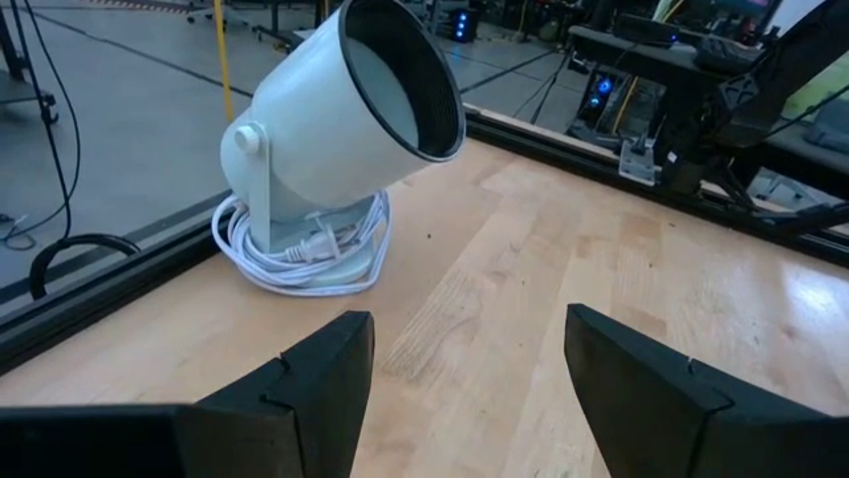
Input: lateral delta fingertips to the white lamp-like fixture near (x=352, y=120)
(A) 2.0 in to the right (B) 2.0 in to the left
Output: B
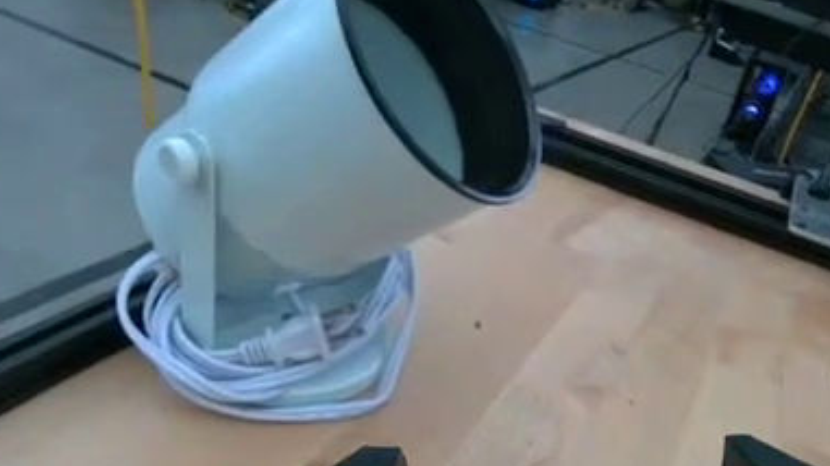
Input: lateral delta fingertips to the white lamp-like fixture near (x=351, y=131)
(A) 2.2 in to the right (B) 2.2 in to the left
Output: B
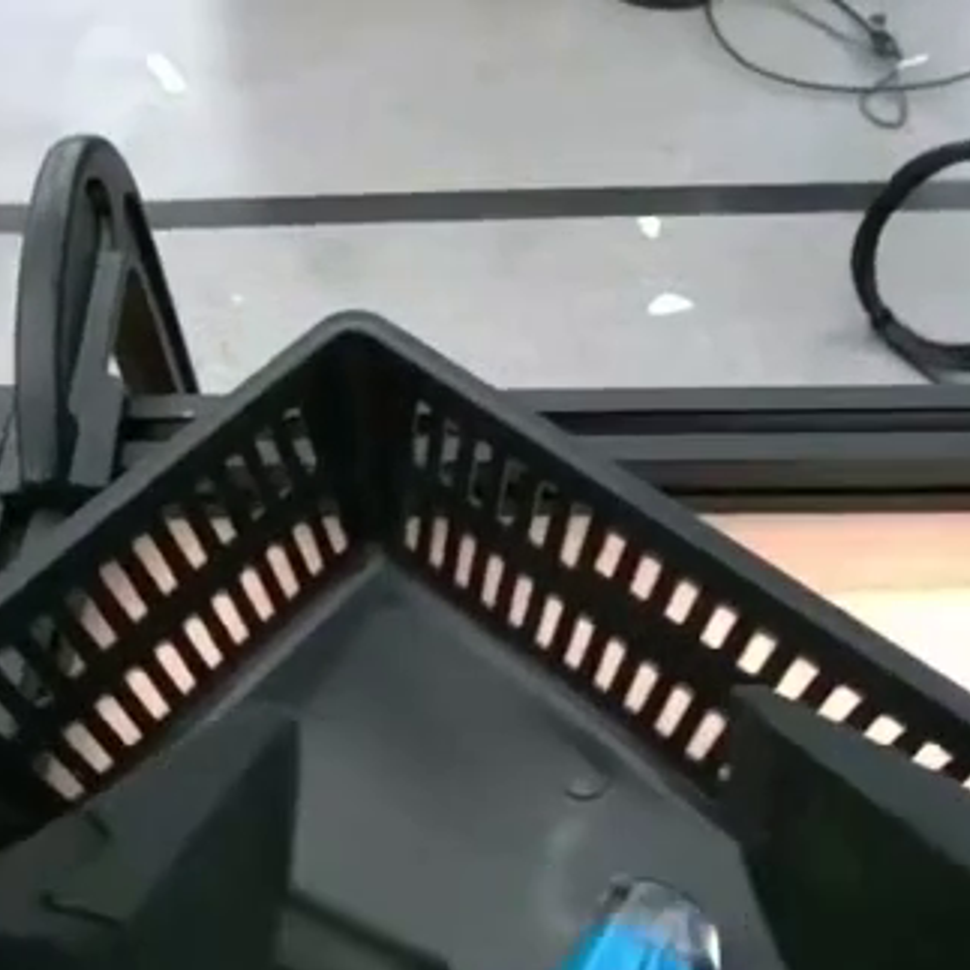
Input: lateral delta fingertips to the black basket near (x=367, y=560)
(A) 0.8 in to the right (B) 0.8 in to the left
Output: B
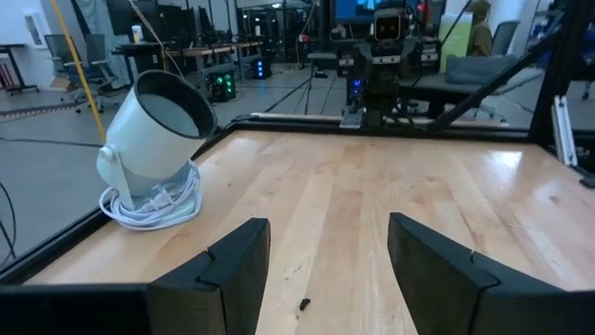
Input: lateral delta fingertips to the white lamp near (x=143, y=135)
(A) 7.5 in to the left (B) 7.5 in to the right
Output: A
